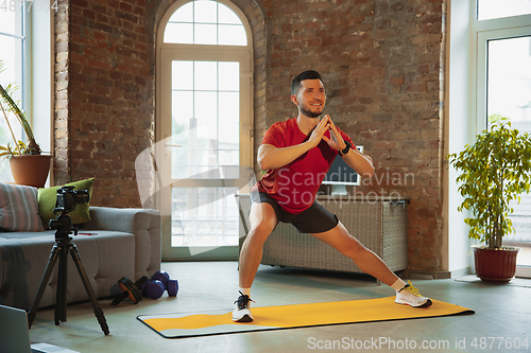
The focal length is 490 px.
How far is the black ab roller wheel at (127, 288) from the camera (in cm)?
309.4
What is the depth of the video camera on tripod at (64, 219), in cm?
247.7
